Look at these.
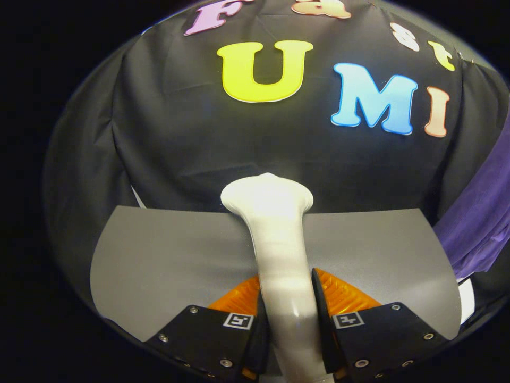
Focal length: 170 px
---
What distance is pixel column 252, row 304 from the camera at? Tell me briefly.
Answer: Pixel column 252, row 304 sits about 3.4 inches away.
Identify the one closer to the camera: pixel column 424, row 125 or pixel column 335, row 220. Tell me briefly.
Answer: The nearer one is pixel column 335, row 220.
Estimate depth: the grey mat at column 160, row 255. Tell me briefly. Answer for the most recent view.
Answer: Estimated at 7.5 inches.
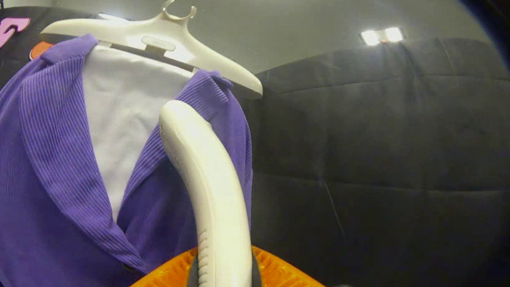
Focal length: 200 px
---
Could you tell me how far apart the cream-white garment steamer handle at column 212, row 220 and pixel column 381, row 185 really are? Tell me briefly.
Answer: Roughly 21.4 inches in a straight line.
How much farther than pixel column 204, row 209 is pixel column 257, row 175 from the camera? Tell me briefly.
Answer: By about 27.0 inches.
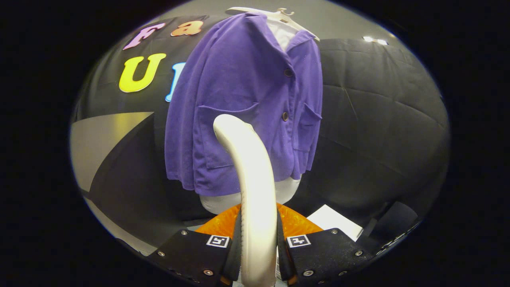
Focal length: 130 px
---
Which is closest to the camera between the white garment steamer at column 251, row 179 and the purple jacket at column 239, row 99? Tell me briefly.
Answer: Looks like the white garment steamer.
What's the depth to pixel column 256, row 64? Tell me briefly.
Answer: Pixel column 256, row 64 sits about 9.1 inches away.
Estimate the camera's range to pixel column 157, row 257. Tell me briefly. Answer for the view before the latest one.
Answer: The depth is 6.2 inches.
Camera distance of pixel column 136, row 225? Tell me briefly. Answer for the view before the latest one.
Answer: Pixel column 136, row 225 sits about 6.1 inches away.
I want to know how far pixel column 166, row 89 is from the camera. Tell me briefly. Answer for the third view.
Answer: 22.6 inches from the camera.
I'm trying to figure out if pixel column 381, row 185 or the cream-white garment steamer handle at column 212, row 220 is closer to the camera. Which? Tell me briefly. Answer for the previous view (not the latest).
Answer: Closer: the cream-white garment steamer handle at column 212, row 220
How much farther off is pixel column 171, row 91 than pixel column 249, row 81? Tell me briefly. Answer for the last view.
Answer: Close to 14.0 inches.
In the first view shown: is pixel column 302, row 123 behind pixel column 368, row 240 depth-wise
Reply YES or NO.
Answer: YES.
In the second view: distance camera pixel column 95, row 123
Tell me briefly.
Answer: About 6.4 inches from the camera.
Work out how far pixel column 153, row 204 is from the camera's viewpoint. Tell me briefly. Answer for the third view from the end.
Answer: 28.6 inches, roughly.
